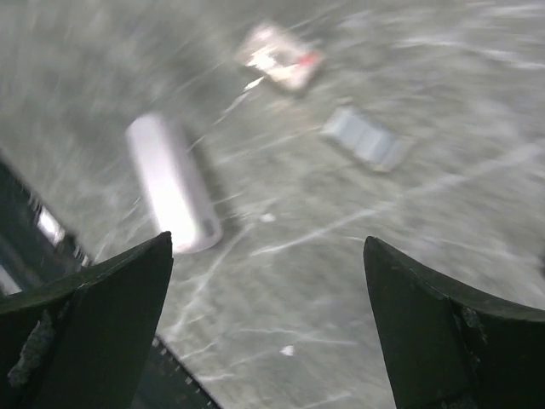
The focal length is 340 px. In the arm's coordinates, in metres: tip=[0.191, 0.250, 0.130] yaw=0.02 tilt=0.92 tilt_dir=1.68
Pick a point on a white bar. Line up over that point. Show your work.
White bar: pixel (180, 204)
Going straight down, the gripper lands at: (291, 232)
Error right in the picture ≈ -0.074 m
Error up in the picture ≈ 0.020 m
Picture right, in the arm's axes = (cos(yaw), sin(yaw)) = (cos(0.02), sin(0.02)) = (1.000, 0.020)
Picture up, in the arm's axes = (-sin(yaw), cos(yaw)) = (-0.020, 1.000)
Move = error right × picture right + error up × picture up = -0.074 × (1.000, 0.020) + 0.020 × (-0.020, 1.000) = (-0.074, 0.019) m
New position = tip + move = (0.191, 0.250) + (-0.074, 0.019) = (0.117, 0.269) m
Length of the move = √((-0.074)² + 0.019²) = 0.076 m
Lined up already (within 0.02 m)? 0.076 ≥ 0.02, so no
